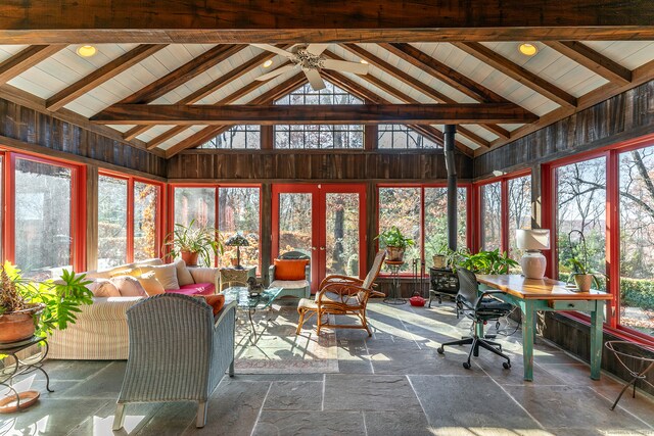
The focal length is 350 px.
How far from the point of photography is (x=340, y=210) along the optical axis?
6.82 m

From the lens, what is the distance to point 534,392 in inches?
117

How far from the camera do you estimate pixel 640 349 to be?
303 cm

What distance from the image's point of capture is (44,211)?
13.6 feet

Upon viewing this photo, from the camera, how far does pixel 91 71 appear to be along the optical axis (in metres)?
3.98

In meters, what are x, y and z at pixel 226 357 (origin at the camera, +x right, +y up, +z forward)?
(-0.82, -1.14, 2.89)

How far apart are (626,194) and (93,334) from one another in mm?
5311

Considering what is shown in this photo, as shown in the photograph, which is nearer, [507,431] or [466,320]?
[507,431]

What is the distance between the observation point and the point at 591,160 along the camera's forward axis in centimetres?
386

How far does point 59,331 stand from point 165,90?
10.3ft

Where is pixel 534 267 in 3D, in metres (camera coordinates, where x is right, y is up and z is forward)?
(2.22, -0.52, 3.78)

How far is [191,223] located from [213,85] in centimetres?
265

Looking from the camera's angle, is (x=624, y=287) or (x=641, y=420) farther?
(x=624, y=287)

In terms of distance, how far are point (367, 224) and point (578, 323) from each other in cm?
370

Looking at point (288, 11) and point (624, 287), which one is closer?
point (288, 11)

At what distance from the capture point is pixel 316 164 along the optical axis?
22.3 feet

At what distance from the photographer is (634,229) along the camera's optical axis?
10.8ft

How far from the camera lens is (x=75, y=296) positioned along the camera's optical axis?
2941mm

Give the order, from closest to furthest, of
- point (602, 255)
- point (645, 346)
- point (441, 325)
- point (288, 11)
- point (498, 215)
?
point (288, 11), point (645, 346), point (602, 255), point (441, 325), point (498, 215)

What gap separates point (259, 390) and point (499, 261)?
343cm

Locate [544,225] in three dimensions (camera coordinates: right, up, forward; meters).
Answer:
(2.77, -0.09, 4.52)

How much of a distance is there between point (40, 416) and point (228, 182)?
15.6 feet

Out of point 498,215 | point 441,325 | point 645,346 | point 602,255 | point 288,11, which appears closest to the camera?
point 288,11
